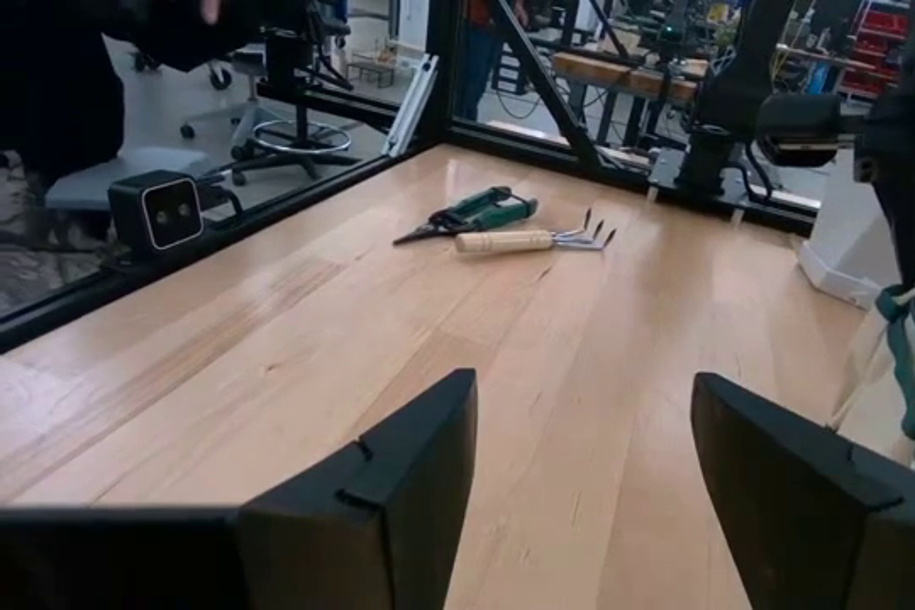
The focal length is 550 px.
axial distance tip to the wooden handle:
38 cm
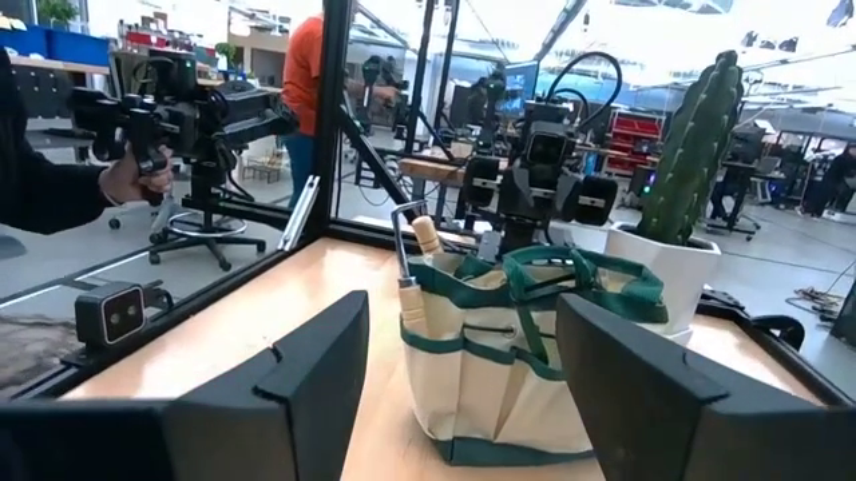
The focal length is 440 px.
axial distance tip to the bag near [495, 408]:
16 cm
